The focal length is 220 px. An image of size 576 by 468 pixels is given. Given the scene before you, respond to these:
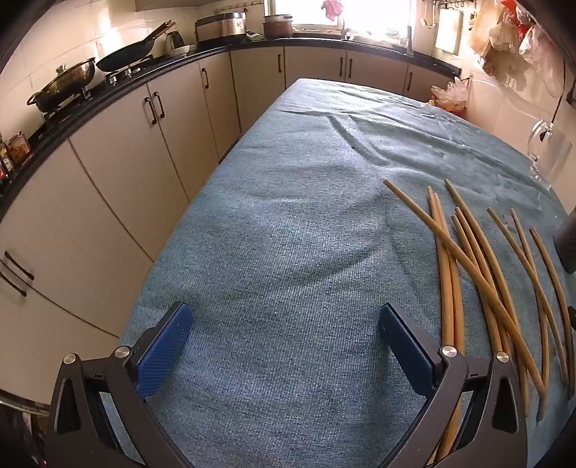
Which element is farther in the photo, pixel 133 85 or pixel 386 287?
pixel 133 85

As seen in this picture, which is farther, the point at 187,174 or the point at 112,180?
the point at 187,174

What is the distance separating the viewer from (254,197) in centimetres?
14.9

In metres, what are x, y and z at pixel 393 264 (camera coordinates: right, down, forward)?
(0.065, 0.015, 0.122)

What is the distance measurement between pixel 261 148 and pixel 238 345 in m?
0.161

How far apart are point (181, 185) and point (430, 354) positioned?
118.6 cm

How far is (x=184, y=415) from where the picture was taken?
7.0 cm

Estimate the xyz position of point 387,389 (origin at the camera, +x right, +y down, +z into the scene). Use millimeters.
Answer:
(49, 72, 80)

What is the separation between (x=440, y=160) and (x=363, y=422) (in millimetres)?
263

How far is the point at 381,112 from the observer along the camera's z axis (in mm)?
269

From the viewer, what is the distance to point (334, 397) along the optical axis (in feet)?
0.262

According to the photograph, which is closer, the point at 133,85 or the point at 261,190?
the point at 261,190

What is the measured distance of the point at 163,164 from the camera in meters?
0.847

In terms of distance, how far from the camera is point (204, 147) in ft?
3.733

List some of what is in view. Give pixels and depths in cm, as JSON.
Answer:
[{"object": "bench", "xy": [288, 223], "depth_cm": 13.7}]

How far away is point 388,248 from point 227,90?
148.0 centimetres

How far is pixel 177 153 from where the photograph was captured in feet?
3.026

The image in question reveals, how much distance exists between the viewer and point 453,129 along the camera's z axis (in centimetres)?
28.2
